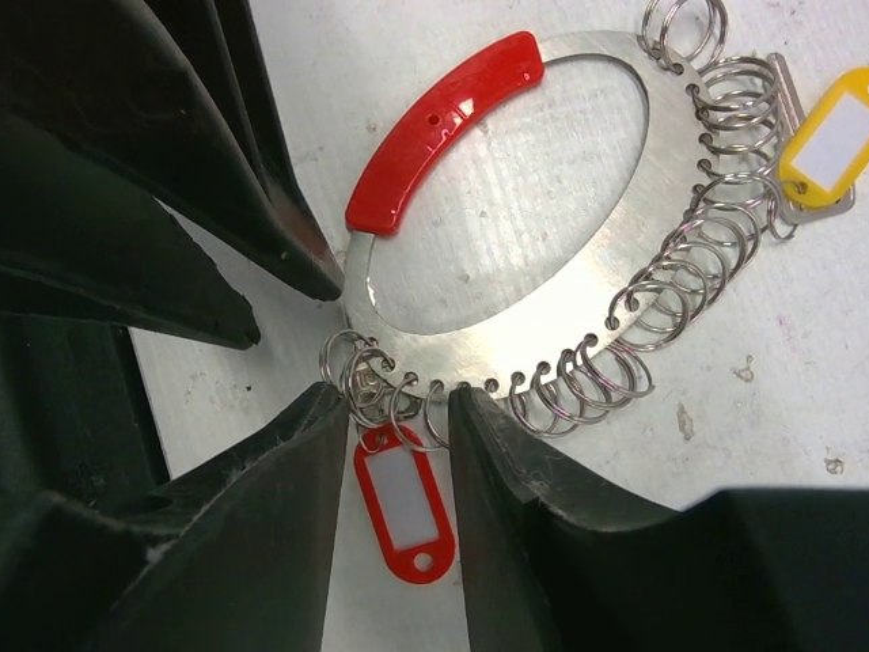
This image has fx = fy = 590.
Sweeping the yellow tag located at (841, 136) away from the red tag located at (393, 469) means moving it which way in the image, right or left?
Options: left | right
right
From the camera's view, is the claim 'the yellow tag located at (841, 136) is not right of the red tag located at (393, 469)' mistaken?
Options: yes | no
yes
